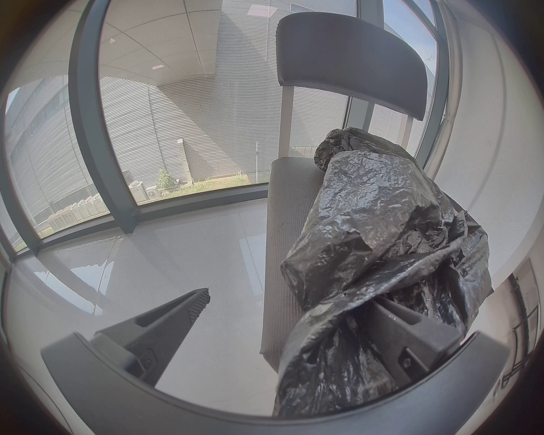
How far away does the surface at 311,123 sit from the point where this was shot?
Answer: Approx. 31.6 in
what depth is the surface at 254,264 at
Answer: Approx. 23.4 in
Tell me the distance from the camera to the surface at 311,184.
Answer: Approx. 8.6 in
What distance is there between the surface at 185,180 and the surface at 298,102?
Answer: Approx. 31.6 in
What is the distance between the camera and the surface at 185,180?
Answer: Approx. 30.4 in
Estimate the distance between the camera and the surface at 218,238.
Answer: Approx. 27.1 in
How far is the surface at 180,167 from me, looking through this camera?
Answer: Approx. 28.3 in
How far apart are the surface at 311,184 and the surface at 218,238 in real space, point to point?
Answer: Approx. 23.2 in
